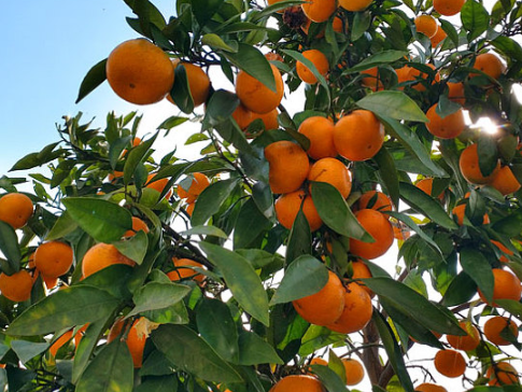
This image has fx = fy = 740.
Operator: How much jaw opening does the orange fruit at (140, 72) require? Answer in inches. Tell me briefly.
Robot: 2.5 in, roughly.
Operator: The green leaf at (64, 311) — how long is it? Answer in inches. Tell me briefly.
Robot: I make the green leaf at (64, 311) about 3.7 in.
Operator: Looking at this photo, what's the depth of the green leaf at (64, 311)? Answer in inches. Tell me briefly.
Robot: I'd say 23.8 in.
